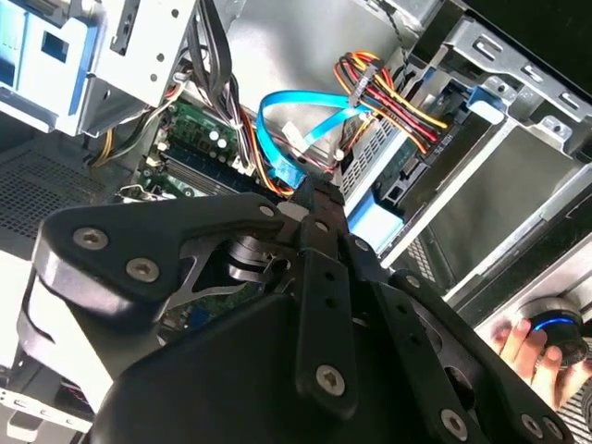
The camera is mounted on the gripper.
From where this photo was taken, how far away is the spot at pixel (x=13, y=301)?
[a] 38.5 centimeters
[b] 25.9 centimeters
b
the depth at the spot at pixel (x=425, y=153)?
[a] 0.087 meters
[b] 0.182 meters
b
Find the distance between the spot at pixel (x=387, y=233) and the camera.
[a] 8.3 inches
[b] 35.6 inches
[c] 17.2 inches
a
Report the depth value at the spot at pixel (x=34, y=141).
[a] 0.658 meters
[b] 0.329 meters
b
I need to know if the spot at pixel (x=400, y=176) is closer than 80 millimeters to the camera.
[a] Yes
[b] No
b
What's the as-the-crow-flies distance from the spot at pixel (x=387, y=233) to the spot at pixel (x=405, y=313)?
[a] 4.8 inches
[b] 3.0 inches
a
